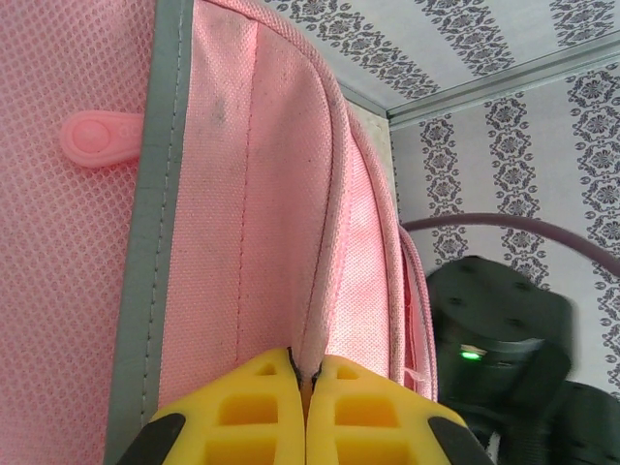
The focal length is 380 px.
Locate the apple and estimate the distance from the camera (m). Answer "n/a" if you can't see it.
n/a
Depth ordering question: the surface at x=51, y=161 in front of the surface at x=558, y=155 relative to the camera? (yes/no)
yes
Point to the large pink fabric backpack. Answer "n/a" if you can't see it.
x=242, y=213
